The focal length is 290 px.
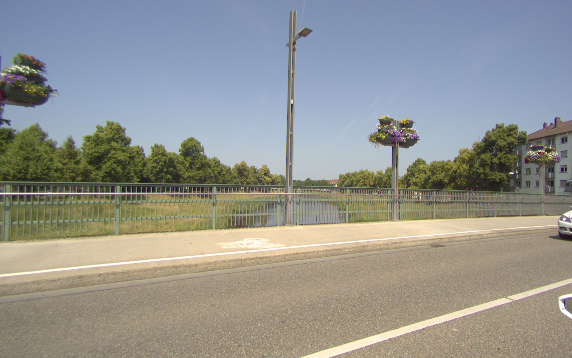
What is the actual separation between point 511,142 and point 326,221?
75.1m

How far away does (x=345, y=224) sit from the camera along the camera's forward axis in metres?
10.2

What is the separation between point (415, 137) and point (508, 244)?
5409 mm

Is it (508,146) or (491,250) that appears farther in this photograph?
(508,146)

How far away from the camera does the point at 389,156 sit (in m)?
12.2

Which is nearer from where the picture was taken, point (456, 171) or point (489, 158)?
point (489, 158)

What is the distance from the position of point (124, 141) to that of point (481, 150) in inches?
3326

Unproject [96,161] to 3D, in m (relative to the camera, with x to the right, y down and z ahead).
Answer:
(-37.84, -3.69, 58.01)

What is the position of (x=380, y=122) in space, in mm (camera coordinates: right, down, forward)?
(3675, -2243, 11648)

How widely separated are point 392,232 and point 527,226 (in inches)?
246

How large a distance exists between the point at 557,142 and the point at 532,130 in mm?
11340

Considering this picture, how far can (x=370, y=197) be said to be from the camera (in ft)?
37.9

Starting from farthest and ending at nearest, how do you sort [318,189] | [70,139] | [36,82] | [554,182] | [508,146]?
[508,146] → [554,182] → [70,139] → [318,189] → [36,82]

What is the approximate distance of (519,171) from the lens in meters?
70.8

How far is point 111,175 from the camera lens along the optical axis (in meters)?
59.0

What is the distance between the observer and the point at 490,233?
31.7 ft

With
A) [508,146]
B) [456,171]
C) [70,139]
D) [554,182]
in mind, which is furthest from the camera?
[456,171]

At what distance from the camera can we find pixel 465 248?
7.40 meters

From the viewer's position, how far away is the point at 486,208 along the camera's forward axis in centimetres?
1523

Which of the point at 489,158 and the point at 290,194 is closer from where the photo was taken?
the point at 290,194

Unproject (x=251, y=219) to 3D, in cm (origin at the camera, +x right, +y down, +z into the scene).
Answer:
(-116, 117, 928)

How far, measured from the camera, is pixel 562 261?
609 cm

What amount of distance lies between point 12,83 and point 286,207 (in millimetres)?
7357
